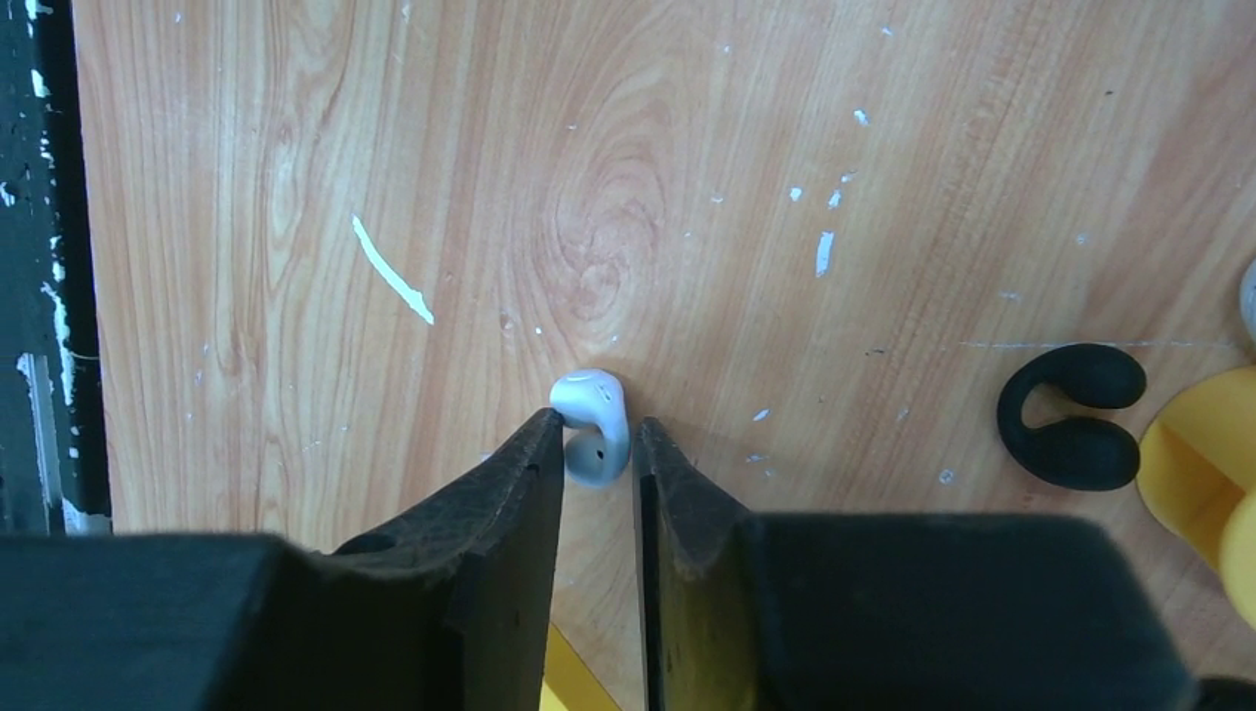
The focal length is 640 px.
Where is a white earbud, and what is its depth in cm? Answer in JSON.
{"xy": [587, 393], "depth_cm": 14.8}
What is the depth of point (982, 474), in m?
0.13
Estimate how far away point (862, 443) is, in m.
0.14
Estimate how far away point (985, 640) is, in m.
0.03
